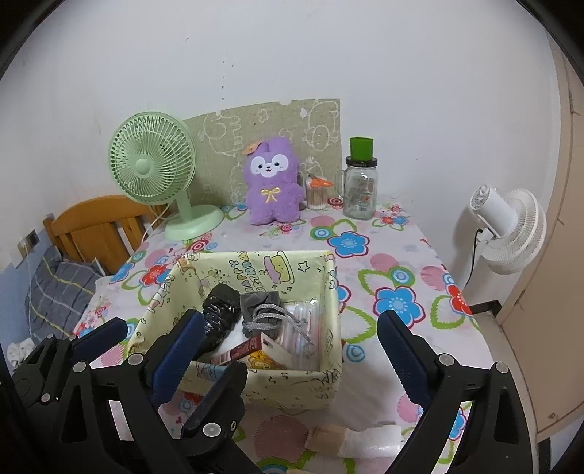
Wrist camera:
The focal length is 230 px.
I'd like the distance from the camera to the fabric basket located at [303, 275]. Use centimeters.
27.5 centimetres
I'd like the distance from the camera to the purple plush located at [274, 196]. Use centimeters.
50.2 centimetres
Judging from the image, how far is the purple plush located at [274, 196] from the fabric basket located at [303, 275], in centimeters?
27.9 centimetres
